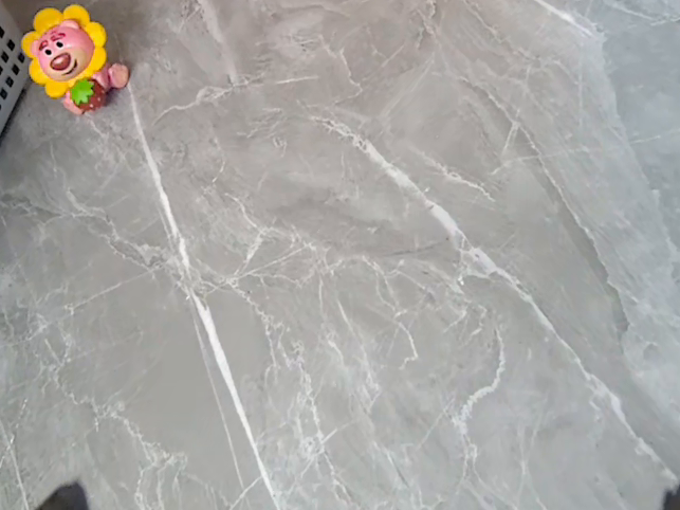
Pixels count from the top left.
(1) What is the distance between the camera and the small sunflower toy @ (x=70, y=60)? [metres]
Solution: 0.469 metres.
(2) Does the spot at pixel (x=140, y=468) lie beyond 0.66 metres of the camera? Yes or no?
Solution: No.
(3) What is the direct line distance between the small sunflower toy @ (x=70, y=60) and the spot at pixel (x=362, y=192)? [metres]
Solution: 0.231 metres.
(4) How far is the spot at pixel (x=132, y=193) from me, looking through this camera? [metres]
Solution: 0.451 metres.
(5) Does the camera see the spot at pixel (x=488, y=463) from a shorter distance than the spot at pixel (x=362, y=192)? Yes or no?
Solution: Yes.
